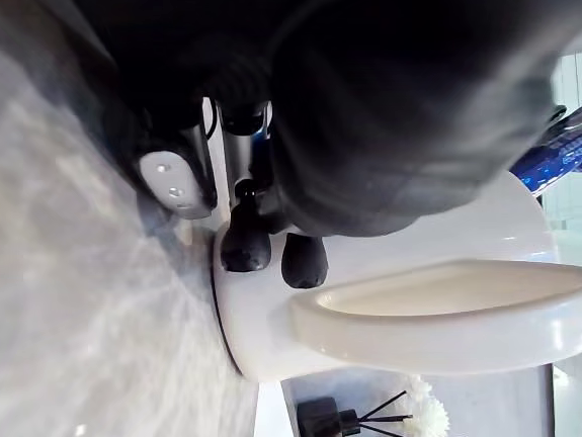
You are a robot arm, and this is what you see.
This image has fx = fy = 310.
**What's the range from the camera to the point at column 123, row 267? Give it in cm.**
8.5 cm

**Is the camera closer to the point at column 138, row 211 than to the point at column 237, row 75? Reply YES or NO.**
NO

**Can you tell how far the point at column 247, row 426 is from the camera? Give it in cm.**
15.3 cm

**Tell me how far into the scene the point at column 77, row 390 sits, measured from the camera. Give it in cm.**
6.3 cm

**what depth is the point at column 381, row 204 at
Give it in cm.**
7.0 cm

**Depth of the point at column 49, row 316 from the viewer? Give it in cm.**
6.0 cm

